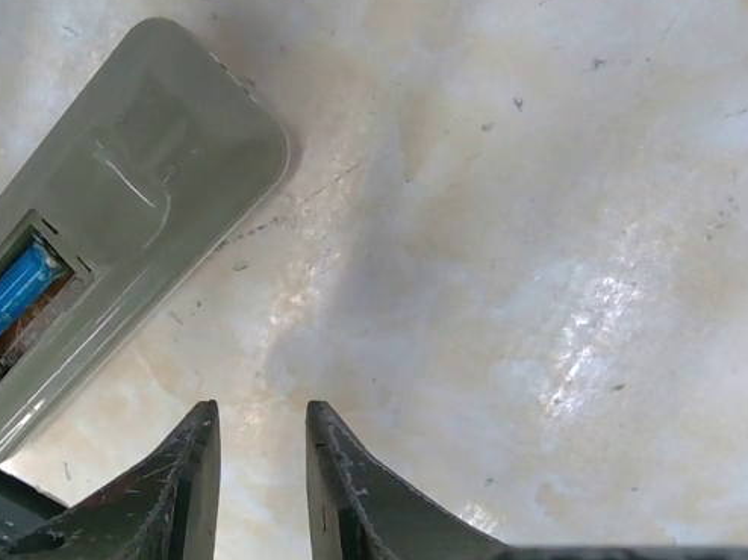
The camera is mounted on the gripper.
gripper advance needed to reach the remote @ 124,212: 4 cm.
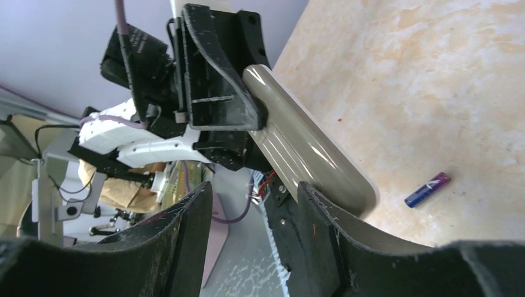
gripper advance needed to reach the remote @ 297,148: 2 cm.
